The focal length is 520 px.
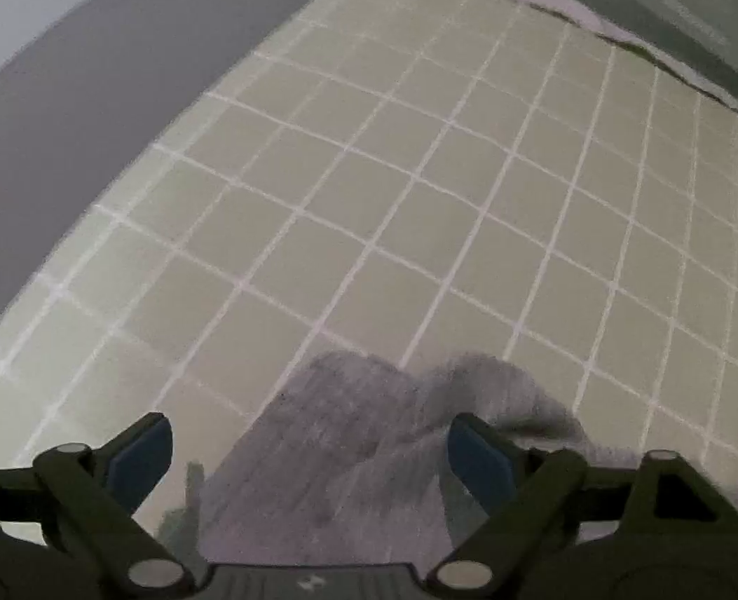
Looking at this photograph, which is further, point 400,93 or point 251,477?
point 400,93

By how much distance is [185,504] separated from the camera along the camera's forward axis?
0.580 ft

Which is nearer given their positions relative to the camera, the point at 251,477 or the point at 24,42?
the point at 251,477

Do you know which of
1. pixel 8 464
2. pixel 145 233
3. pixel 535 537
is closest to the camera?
pixel 535 537

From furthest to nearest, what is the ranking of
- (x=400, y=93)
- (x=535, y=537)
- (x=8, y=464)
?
(x=400, y=93), (x=8, y=464), (x=535, y=537)

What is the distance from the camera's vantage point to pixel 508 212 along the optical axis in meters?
0.248

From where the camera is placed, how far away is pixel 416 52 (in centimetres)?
29.9

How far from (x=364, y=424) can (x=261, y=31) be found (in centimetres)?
25.2

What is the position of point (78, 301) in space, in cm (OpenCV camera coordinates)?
(-13.0, 0.1, 21.0)

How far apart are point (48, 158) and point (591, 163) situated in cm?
30.4

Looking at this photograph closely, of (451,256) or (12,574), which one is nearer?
(12,574)

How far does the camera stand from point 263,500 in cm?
18.0

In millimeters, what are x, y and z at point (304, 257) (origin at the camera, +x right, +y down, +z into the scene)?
(-28, -19, 229)

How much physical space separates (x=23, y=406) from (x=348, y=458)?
5.51 inches

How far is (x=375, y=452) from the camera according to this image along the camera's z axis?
0.191m

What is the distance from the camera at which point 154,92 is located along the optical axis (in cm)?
27.2

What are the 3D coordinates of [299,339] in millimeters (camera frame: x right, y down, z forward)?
(-28, 16, 212)

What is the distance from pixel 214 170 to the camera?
0.810 ft

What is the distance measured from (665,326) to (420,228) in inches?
5.14

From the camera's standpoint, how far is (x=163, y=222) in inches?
9.11

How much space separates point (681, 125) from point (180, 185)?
317mm

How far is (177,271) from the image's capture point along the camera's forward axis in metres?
0.221

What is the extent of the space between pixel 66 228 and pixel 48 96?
117 millimetres
